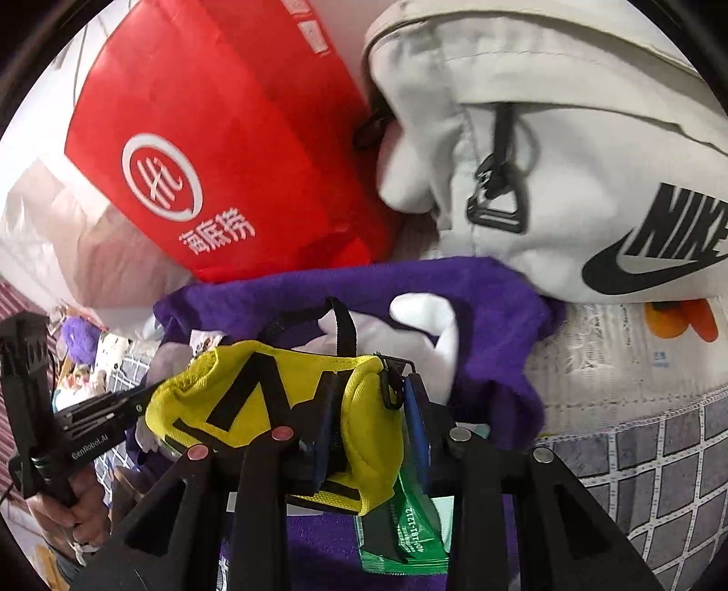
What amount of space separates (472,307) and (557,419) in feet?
0.27

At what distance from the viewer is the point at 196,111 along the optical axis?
3.93 inches

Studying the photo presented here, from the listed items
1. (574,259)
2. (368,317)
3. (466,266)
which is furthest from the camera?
(368,317)

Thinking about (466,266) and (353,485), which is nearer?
(353,485)

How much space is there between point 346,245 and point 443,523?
17.2 centimetres

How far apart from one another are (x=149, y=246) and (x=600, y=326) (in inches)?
17.32

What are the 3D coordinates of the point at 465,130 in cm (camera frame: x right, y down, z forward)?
(4.6, -8.6, 10.9)

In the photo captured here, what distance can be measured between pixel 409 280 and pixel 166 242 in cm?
23.5

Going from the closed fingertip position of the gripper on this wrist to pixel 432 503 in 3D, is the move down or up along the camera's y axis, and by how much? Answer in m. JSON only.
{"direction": "down", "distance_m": 0.054}

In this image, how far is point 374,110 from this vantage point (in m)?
0.17

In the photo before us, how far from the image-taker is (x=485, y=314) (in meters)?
0.13

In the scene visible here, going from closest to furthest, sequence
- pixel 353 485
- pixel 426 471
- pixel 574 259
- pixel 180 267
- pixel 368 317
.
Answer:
pixel 426 471 → pixel 353 485 → pixel 574 259 → pixel 368 317 → pixel 180 267

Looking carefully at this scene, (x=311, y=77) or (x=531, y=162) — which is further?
(x=311, y=77)

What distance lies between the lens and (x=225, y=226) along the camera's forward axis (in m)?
0.18

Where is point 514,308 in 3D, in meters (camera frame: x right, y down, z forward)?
(0.069, 0.000, 0.122)

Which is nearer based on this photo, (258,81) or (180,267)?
(258,81)

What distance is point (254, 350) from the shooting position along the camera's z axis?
0.14 meters

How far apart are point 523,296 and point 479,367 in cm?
4.1

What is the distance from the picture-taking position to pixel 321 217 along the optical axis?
164mm

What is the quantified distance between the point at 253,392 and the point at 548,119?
0.18m

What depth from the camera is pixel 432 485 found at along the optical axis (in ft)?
0.21

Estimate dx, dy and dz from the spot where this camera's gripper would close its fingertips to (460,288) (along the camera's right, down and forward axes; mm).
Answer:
(48, -48, 16)

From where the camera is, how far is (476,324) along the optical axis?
0.13 meters

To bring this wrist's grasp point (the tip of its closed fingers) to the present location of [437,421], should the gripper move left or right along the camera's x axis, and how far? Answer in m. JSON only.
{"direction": "right", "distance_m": 0.021}

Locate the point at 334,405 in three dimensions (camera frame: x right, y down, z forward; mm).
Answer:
(-13, 35, 98)

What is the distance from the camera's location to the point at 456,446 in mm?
71

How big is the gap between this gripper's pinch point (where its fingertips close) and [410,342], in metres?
0.04
